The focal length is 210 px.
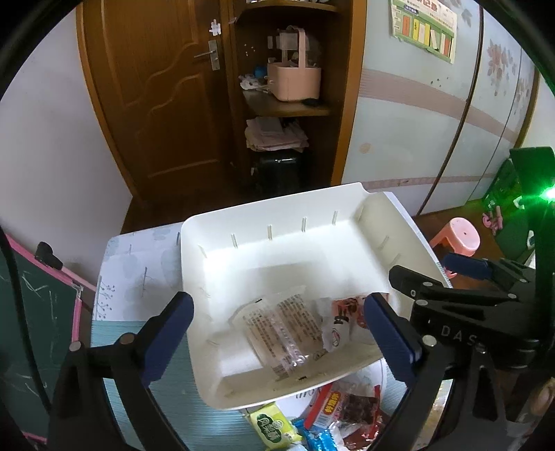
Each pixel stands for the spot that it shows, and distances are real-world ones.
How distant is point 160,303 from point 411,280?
1.096ft

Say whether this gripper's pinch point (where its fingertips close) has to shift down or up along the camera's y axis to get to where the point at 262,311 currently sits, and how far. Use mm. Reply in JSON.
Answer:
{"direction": "down", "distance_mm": 56}

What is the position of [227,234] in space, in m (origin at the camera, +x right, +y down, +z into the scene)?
(-0.074, 0.000, 0.325)

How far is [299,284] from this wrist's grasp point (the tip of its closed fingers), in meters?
0.19

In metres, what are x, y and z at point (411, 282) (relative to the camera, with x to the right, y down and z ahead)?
(0.095, 0.033, 0.124)

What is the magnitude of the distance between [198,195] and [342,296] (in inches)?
52.76

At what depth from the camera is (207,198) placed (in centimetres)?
139.1

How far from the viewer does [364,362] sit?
0.569 ft

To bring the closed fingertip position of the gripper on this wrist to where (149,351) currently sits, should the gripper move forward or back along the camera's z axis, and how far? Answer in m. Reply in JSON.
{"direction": "back", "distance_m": 0.068}

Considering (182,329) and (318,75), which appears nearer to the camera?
(182,329)

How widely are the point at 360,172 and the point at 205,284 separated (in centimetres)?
84.3

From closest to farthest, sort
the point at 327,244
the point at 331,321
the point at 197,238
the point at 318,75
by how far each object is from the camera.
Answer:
the point at 331,321, the point at 197,238, the point at 327,244, the point at 318,75

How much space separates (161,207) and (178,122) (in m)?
0.60

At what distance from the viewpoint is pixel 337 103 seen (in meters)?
0.63

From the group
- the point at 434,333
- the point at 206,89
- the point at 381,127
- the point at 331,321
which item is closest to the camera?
the point at 434,333

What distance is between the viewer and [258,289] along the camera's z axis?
31.0 centimetres

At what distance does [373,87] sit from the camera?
0.56m

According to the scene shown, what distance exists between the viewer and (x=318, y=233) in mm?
369

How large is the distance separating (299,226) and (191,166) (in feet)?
4.12

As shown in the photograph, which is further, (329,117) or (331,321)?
(329,117)

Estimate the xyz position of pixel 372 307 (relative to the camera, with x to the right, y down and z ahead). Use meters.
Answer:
(0.049, 0.037, 0.096)

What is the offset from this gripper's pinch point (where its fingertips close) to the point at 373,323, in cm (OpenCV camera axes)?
(4.9, 1.0, -3.8)

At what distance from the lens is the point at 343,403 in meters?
0.19

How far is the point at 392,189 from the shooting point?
1020 mm

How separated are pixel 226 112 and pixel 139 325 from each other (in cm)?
122.7

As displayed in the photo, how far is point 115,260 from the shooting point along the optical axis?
341 millimetres

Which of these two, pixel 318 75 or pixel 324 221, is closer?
pixel 324 221
